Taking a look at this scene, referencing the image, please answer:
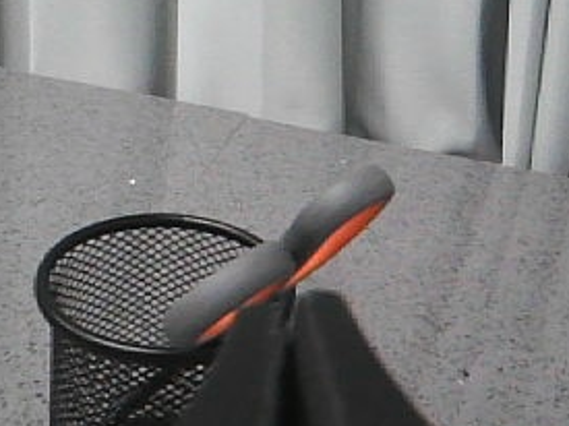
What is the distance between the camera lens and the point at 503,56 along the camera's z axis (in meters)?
0.711

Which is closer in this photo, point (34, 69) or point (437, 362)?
point (437, 362)

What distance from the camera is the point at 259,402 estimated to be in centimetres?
9.0

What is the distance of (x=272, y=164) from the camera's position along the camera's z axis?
0.664 meters

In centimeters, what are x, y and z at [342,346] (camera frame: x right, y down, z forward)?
(0.6, 1.3, 10.0)

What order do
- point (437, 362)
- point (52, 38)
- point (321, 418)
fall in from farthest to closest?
point (52, 38) > point (437, 362) > point (321, 418)

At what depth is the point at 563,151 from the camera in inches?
28.02

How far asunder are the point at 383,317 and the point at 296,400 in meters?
0.434

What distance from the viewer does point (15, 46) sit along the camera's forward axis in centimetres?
78.2

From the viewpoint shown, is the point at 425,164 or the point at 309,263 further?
the point at 425,164

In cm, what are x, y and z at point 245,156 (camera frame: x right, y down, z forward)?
(-2.6, -3.8, 67.3)

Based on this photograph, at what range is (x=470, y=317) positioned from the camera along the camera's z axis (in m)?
0.531

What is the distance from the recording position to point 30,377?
1.495 ft

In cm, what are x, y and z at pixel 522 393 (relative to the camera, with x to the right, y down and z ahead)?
(11.0, 8.2, 47.9)

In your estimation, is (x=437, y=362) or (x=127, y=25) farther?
(x=127, y=25)

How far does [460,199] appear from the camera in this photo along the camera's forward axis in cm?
64.9

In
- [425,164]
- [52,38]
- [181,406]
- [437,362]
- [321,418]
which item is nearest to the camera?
[321,418]

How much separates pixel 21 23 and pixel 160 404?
0.508 metres

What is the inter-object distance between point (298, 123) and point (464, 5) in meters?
0.144

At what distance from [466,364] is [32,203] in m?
0.263

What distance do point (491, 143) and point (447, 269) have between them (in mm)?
194

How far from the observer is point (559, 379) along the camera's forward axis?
492mm

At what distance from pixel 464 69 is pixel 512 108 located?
0.044 meters
